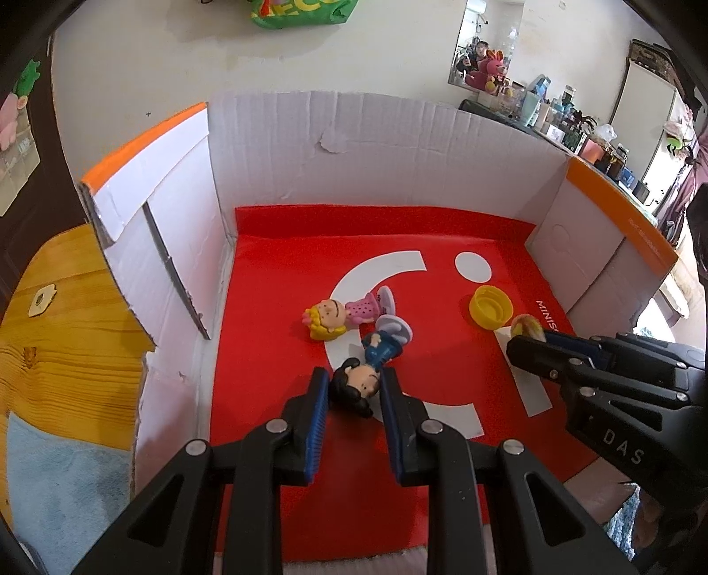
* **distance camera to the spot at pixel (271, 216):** 17.4 cm
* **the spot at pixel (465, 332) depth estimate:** 15.9 cm
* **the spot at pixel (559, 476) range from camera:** 9.6 cm
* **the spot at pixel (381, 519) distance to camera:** 8.9 cm
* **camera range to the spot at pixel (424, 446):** 7.2 cm
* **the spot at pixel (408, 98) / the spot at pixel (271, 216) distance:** 12.1 cm
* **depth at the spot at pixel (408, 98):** 12.9 cm
